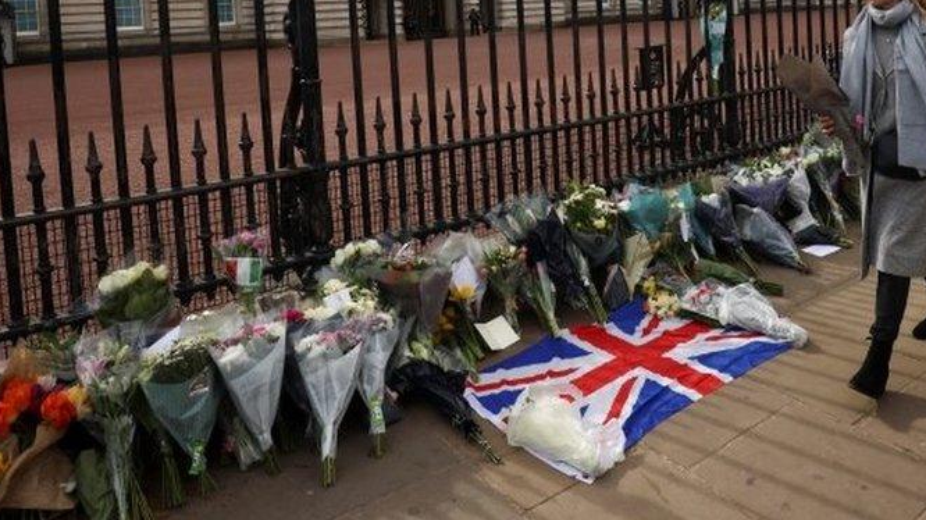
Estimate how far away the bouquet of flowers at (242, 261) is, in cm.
383.4
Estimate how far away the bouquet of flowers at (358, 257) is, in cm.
403.1
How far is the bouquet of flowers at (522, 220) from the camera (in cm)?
467.2
